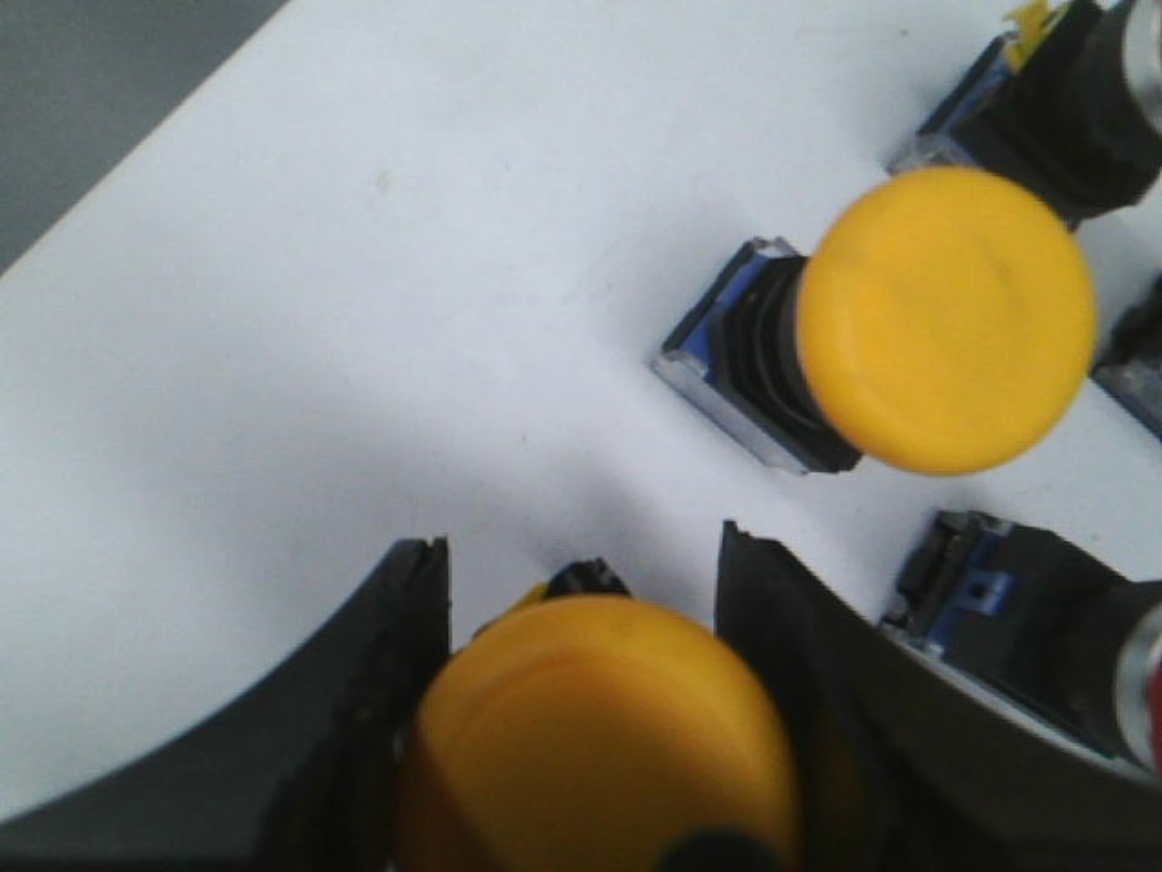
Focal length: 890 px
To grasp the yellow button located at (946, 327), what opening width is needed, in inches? 1.5 inches
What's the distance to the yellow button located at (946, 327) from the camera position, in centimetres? 10.9 centimetres
